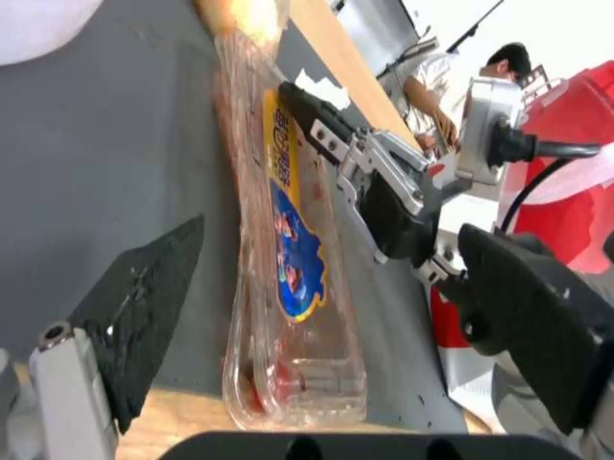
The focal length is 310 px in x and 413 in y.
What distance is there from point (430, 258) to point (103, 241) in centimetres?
16.9

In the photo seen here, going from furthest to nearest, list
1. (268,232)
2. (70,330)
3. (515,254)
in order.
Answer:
(268,232) → (515,254) → (70,330)

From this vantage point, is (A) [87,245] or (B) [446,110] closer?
(A) [87,245]

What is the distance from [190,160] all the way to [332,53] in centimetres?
40.6

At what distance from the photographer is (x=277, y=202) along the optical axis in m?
0.182

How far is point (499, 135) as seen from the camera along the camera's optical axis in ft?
0.503

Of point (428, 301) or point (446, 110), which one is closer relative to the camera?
point (428, 301)

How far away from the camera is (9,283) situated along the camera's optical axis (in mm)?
103

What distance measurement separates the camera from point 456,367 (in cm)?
37.9

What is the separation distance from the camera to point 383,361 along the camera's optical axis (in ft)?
0.933

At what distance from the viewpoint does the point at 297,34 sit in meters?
0.419

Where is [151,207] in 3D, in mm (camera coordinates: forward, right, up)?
(155, -79, 8)

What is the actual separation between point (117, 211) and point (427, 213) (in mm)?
159

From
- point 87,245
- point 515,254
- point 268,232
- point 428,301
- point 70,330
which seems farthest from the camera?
point 428,301

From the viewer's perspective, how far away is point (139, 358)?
0.264 ft

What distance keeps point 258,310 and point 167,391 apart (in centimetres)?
4.6

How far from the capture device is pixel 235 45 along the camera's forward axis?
0.204 meters

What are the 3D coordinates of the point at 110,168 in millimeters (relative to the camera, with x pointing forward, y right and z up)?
(145, -94, 22)

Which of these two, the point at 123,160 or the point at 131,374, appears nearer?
the point at 131,374

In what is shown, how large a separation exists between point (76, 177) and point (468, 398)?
419mm

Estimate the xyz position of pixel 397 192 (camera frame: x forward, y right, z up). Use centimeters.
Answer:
(17.5, 5.1, 1.6)

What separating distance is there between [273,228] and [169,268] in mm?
81

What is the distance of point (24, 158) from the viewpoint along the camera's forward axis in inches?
4.68
